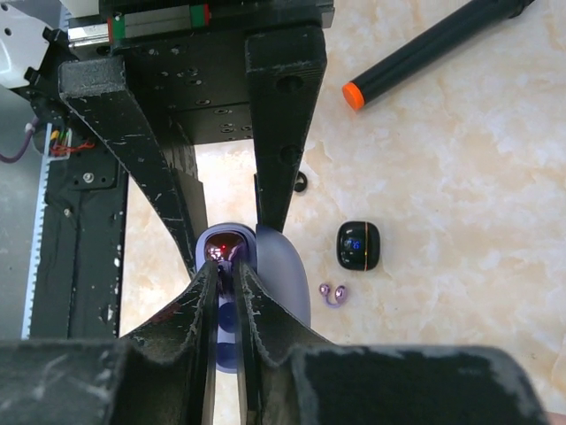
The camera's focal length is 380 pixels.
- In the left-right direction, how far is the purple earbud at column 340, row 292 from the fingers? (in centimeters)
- Best guess: 11.5 centimeters to the right.
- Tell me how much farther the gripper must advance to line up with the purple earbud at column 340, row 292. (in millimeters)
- Close to 122 millimeters.
